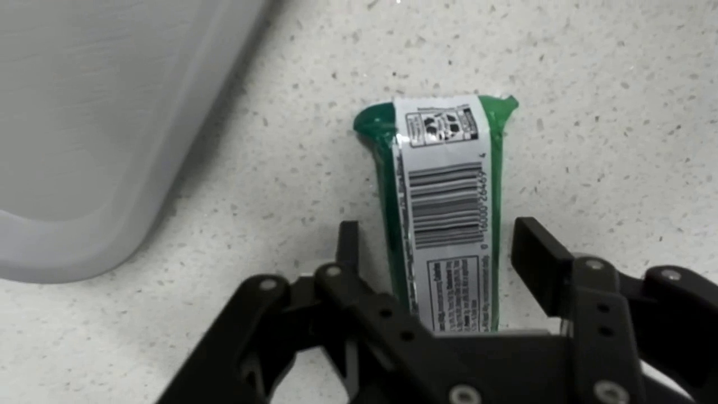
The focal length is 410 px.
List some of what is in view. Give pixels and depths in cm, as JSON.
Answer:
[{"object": "green bar", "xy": [449, 207], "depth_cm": 14.5}]

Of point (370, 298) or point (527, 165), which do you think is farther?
point (527, 165)

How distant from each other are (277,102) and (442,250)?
8.1 cm

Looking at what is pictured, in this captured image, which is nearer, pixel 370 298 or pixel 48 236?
pixel 370 298

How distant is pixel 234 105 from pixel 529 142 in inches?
4.36

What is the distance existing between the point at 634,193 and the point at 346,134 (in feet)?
0.387

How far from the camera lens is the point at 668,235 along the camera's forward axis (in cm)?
17.4

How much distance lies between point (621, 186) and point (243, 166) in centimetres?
15.0

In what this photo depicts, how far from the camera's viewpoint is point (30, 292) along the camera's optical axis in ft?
0.623

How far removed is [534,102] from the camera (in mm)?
148

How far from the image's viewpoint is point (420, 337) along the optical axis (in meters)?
0.084

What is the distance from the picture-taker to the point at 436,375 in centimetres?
7.3

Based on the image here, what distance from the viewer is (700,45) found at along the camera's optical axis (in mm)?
139

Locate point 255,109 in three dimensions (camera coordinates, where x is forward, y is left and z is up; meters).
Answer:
(0.150, 0.039, 0.032)

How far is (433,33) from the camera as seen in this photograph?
13.7 cm

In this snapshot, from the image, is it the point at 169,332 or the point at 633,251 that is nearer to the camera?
the point at 633,251

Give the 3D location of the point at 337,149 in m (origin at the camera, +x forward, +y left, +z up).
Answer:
(0.156, 0.009, 0.018)

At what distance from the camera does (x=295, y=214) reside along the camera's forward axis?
6.69 inches
